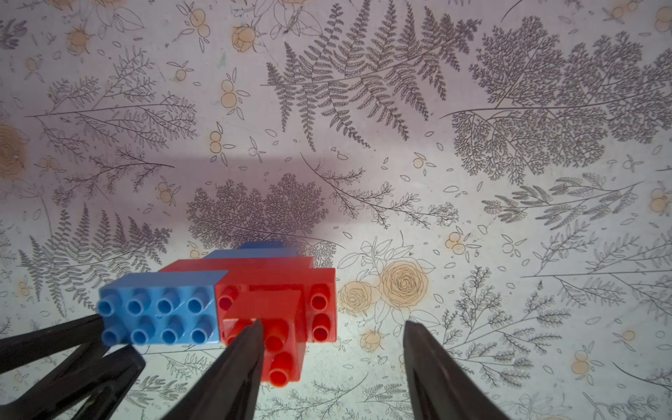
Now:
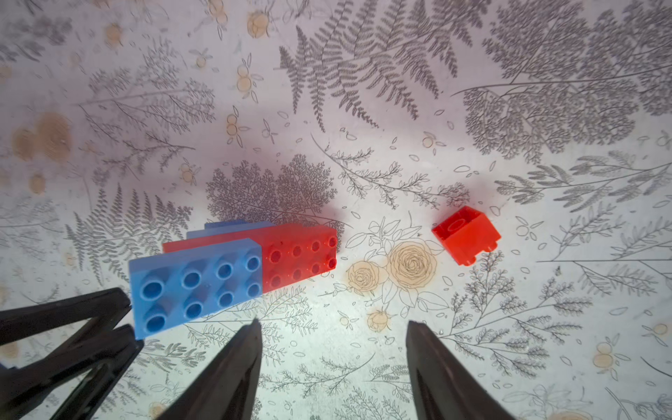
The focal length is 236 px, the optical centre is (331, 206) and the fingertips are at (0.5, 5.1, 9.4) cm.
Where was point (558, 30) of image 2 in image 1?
[537, 60]
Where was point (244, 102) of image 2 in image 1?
[228, 118]
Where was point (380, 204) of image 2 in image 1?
[372, 224]
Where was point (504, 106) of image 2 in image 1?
[489, 130]
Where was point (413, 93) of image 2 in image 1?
[403, 114]
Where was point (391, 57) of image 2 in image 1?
[382, 78]
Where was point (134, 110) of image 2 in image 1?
[104, 124]
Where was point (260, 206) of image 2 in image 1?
[247, 227]
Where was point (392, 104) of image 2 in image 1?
[383, 125]
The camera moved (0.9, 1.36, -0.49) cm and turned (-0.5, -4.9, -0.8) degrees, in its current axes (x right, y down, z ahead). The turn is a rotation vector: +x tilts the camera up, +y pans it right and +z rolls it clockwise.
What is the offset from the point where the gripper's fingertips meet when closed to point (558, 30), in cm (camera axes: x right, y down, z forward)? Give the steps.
Same point in image 1: (537, 60)
Lens distortion: small
With the camera's turn undone = (537, 60) rotated by (0.5, 4.9, 0.8) degrees = (579, 48)
Disparity in x = 579 - 558 = 21 px
Pixels from centre = 579 - 331 = 248 px
Depth = (focal length × move right - pixels from centre × move ahead) / disparity = (236 × 0.9 - 248 × (-0.49)) / 21 = (212.4 - (-121.52)) / 21 = 333.92 / 21 = 15.9 cm
Right of the camera ≈ 15.3 cm
Down from the camera ≈ -11.0 cm
Offset = (right, down, depth) - fingertips = (15.3, -11.0, 15.9) - (0.5, 5.1, 9.4) = (14.8, -16.1, 6.5) cm
Between the fingers? no
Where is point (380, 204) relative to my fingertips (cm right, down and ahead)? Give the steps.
Same point in image 1: (372, 224)
Lens distortion: small, but non-square pixels can throw off triangulation
Depth by eye ≈ 19.0 cm
Right of the camera = (x - centre x) × depth / focal length = (380 - 331) × 19.0 / 236 = 3.9 cm
Down from the camera = (y - centre y) × depth / focal length = (204 - 206) × 19.0 / 236 = -0.2 cm
Offset = (right, down, depth) - fingertips = (3.9, -0.2, 19.0) - (0.5, 5.1, 9.4) = (3.4, -5.3, 9.6) cm
Between the fingers? no
